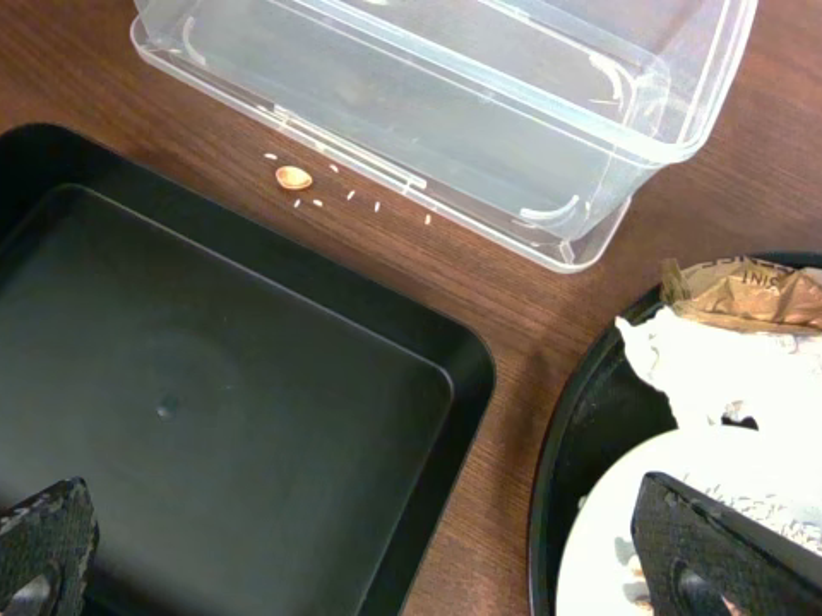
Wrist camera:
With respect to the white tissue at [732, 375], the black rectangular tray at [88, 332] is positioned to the left in the frame.
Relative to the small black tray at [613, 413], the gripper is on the left.
